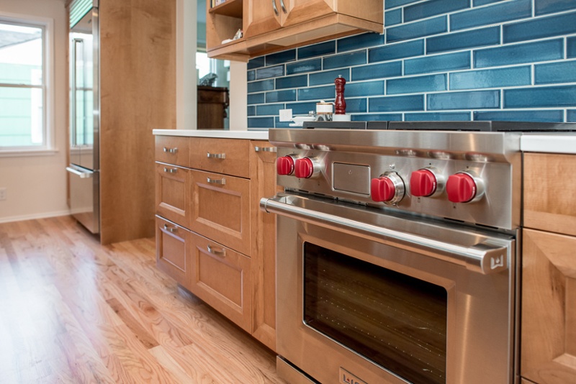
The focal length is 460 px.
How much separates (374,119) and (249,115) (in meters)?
1.00

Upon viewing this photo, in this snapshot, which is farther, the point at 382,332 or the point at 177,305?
the point at 177,305

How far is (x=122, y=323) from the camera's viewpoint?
216 cm

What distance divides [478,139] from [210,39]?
1.93 meters

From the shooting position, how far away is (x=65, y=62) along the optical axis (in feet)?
14.8

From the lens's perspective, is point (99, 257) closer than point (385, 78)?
No

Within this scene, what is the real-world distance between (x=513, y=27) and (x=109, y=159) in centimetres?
301

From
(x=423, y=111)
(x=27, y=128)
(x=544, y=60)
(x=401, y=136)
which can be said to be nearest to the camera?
(x=401, y=136)

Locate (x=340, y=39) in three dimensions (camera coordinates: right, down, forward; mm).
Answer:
(230, -674, 2039)

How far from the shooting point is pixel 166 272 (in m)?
2.53

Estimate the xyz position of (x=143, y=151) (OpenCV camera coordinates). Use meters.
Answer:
(-1.17, -0.33, 3.76)

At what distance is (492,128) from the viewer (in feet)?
3.35

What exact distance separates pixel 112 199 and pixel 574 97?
322cm

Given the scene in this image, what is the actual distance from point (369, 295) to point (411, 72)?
3.04 feet

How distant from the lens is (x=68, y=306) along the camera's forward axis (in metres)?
2.36

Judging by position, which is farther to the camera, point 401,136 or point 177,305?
point 177,305

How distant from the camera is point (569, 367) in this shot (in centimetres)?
84

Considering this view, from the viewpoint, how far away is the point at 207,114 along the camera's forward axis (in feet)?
14.7

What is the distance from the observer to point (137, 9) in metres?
3.62

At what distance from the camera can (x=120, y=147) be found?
3637 millimetres

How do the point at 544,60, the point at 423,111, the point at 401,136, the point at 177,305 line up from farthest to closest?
the point at 177,305, the point at 423,111, the point at 544,60, the point at 401,136

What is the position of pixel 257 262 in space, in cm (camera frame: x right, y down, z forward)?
(-12, 27, 175)

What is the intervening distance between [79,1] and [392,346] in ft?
12.9
